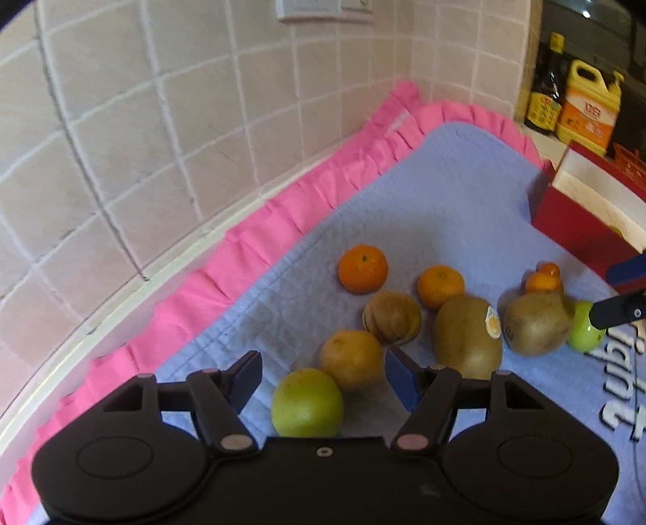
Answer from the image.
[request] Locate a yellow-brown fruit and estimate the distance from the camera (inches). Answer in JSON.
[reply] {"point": [351, 360], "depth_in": 7.1}
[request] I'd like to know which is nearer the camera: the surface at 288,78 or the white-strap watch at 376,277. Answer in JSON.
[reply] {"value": null}
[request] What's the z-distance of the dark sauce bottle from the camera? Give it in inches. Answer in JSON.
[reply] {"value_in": 16.6}
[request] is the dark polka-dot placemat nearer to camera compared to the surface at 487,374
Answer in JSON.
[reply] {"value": null}
